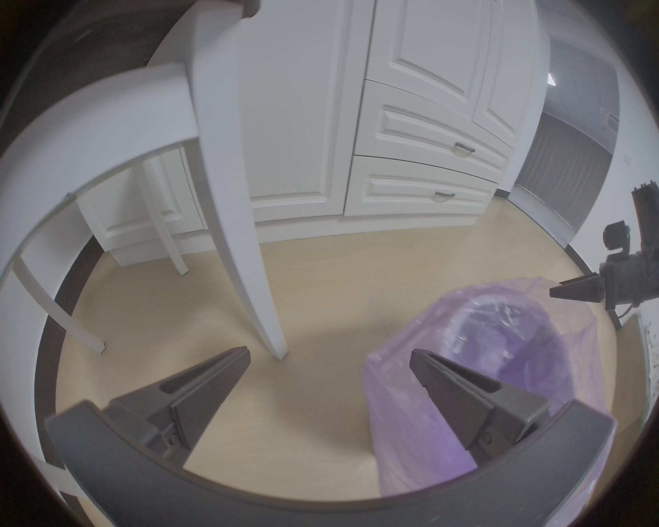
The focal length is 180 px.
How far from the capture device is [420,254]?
1.873ft

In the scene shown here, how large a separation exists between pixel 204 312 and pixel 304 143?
1.472 feet

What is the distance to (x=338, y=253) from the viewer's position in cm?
53.6

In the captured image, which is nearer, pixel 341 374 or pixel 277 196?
pixel 341 374

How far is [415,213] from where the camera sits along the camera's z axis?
2.037 ft

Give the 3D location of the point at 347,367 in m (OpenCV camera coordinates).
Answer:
(0.036, 0.197, 0.310)

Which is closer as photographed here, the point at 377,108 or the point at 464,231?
the point at 377,108

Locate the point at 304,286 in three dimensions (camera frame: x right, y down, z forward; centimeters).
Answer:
(-6.1, 5.5, 44.0)

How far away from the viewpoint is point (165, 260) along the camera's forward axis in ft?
1.45

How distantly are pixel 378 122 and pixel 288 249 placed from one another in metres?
0.42

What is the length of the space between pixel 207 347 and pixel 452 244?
2.851 ft

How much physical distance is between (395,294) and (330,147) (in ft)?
1.31

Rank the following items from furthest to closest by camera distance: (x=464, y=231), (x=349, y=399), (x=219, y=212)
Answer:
(x=464, y=231), (x=349, y=399), (x=219, y=212)

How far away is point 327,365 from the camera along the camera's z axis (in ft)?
1.01

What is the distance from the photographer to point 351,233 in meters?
0.61

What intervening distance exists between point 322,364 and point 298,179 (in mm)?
419

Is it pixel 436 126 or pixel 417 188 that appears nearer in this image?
pixel 436 126

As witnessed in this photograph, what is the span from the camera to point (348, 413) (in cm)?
24.9

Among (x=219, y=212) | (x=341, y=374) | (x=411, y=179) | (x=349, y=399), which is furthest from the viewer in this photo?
(x=411, y=179)

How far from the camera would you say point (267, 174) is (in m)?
0.38

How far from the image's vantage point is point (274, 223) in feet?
1.63

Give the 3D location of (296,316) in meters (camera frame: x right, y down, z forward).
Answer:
(-0.073, 0.115, 0.378)

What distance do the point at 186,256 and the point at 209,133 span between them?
556 millimetres
